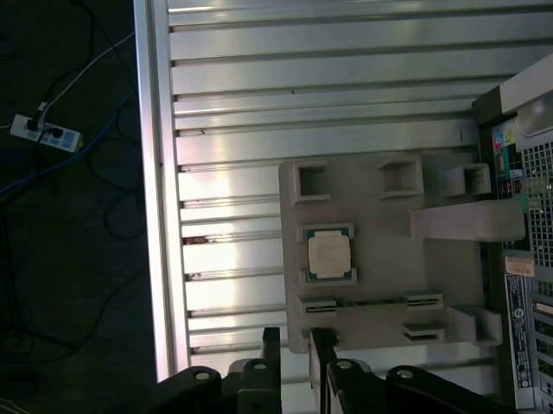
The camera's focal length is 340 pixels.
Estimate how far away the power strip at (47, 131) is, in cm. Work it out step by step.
Physical size ≈ 7.2 cm
Opposite edges: (44, 144), (50, 124)
Apparent size = √((50 − 44)² + (144 − 124)²) = 21 px
Depth = focal length × physical size ÷ apparent size = 340 × 7.2 ÷ 21 = 116.6 cm
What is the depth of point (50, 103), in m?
1.196
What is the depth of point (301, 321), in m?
0.364
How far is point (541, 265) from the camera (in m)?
0.314
